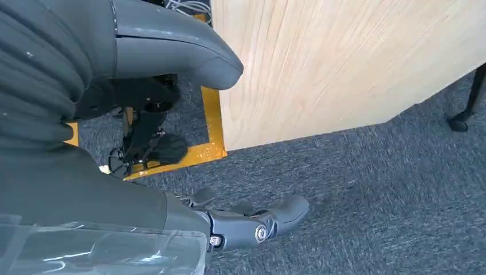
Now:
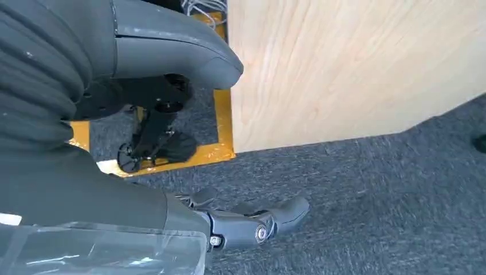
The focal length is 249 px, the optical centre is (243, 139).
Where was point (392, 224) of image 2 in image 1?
[382, 210]
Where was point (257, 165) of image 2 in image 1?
[249, 162]
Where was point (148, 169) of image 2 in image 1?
[140, 173]
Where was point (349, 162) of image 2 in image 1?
[338, 153]
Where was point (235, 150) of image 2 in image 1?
[226, 149]
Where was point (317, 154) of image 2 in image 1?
[307, 148]
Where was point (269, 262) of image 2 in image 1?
[266, 256]
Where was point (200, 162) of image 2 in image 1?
[193, 163]
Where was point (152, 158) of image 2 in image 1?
[144, 162]
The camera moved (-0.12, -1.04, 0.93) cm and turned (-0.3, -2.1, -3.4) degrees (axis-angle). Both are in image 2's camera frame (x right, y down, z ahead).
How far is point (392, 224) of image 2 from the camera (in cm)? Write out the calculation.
In image 1: (382, 210)
Lens distortion: small
Without the rotation = (382, 210) rotated by (0.3, 2.1, 3.4) degrees = (389, 219)
Disparity in y = 219 - 224 = -5 px, too small to triangulate
Depth by eye: about 67.7 cm
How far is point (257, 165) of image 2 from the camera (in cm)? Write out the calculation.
In image 1: (249, 162)
Lens distortion: small
Without the rotation = (249, 162) rotated by (0.3, 2.1, 3.4) degrees = (257, 161)
Disparity in y = 161 - 165 = -4 px, too small to triangulate
Depth by eye: about 74.2 cm
